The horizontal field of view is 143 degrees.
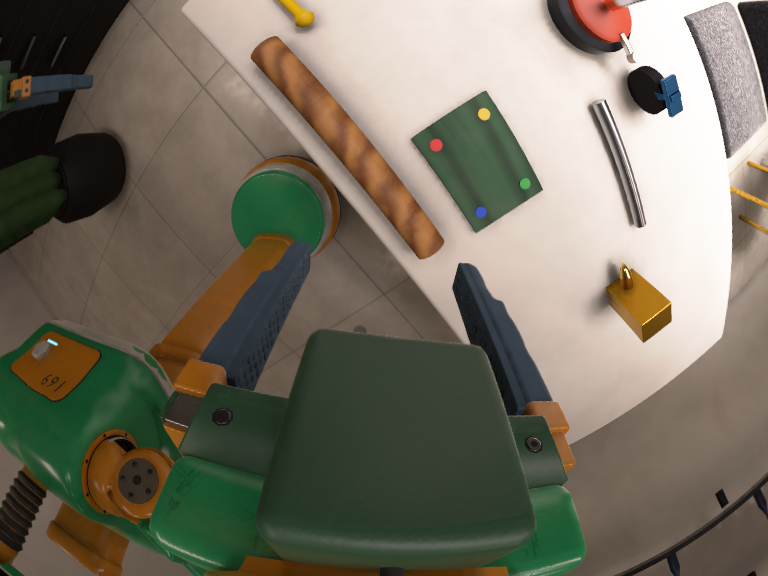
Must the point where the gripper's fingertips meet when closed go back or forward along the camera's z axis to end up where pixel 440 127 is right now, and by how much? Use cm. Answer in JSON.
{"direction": "forward", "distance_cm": 17.7}

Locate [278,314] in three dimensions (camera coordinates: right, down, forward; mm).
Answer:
(-41, 10, 113)

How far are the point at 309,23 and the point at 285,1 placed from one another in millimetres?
50

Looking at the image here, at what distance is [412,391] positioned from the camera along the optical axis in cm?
4.1

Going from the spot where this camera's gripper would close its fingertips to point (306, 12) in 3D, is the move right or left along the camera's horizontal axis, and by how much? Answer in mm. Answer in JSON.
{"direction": "left", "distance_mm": 93}

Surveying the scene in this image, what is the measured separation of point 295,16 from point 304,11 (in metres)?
0.013

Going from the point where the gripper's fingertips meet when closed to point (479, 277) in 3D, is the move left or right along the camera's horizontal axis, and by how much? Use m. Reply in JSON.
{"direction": "right", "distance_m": 0.049}

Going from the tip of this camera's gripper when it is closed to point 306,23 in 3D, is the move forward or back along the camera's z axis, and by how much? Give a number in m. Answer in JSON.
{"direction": "forward", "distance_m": 0.099}

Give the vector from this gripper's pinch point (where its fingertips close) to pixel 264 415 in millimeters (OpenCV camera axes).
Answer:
(-24, 39, -112)

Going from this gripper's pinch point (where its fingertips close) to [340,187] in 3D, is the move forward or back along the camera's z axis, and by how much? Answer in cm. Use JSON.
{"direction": "forward", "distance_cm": 22.8}

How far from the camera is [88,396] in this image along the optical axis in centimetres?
18.6

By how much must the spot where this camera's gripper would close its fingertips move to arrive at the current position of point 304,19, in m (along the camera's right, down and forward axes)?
(-0.095, -0.310, 0.092)

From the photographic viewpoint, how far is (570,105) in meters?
0.319

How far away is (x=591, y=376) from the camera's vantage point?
1.900 feet

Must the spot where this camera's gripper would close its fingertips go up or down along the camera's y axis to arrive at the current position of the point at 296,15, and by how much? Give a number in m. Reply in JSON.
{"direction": "up", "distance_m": 0.319}

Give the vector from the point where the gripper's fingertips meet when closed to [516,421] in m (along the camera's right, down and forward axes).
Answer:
(0.031, 0.044, -0.106)

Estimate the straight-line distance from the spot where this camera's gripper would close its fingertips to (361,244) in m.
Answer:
1.098

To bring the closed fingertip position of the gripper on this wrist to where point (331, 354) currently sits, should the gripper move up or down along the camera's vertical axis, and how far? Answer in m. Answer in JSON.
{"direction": "down", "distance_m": 0.022}

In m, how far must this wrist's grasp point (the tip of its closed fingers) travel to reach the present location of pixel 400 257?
0.281
